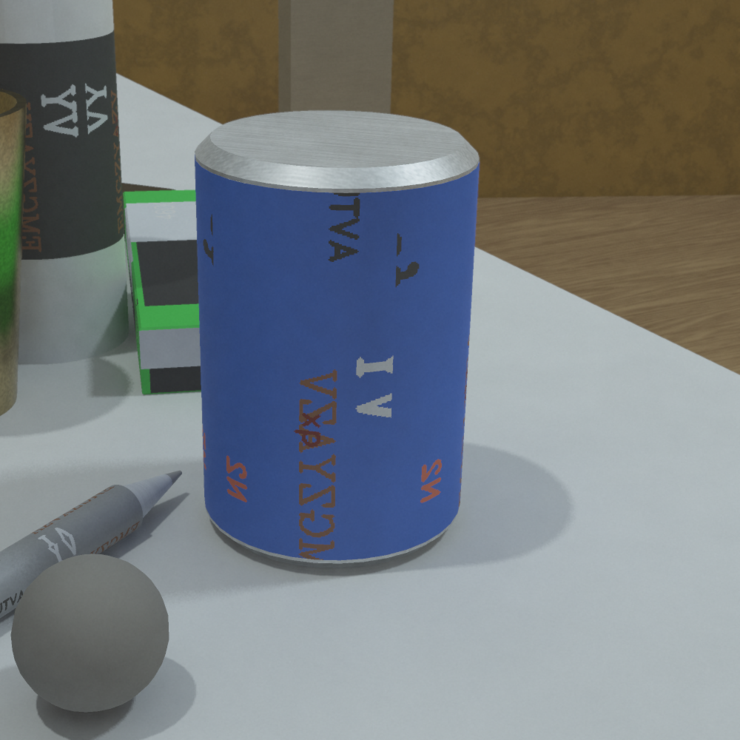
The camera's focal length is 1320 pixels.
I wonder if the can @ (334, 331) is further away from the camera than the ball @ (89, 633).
Yes
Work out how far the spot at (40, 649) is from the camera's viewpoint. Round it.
It's 28 centimeters away.
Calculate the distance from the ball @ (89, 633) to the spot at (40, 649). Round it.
The distance is about 1 centimeter.
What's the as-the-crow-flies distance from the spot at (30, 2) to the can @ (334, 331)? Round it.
About 19 centimeters.
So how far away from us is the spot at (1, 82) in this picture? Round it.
I'd say 44 centimeters.
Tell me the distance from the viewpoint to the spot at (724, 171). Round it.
Approximately 383 centimeters.
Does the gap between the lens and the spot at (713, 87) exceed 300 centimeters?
Yes
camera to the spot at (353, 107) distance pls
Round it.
Estimated at 285 centimeters.
